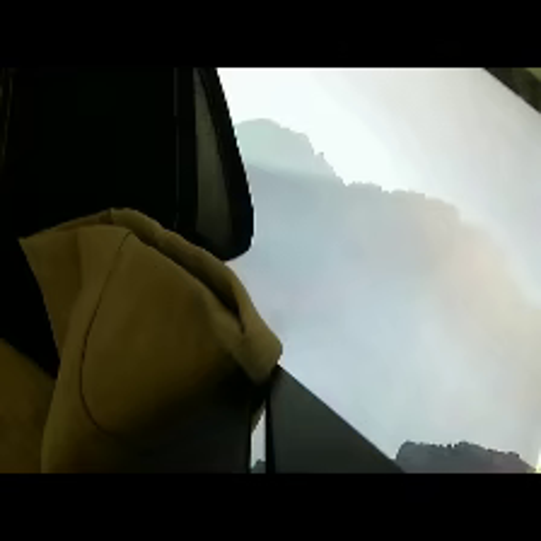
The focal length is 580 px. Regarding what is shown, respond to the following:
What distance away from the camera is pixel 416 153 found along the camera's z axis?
1.815 feet

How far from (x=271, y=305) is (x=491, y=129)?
32.5 centimetres

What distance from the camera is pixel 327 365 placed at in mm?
460

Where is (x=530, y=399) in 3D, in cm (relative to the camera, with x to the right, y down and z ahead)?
(25.1, 10.8, 52.4)

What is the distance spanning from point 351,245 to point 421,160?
126mm

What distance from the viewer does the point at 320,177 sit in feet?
1.658

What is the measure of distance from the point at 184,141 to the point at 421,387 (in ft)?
0.913

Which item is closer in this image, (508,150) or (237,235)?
(237,235)

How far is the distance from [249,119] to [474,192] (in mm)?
236

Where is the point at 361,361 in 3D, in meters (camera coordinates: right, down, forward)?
(0.089, 0.066, 0.472)

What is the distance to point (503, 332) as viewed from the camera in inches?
21.02

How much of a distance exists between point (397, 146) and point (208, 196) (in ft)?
0.707

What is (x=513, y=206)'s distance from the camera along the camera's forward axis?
58.1 centimetres

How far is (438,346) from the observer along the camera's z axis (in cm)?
50.3

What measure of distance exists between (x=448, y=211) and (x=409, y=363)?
0.157 metres

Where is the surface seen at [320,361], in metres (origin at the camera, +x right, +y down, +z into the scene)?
(0.054, 0.064, 0.458)

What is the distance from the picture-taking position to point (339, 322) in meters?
0.474

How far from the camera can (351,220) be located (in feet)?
1.655

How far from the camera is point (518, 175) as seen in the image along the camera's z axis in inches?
23.44
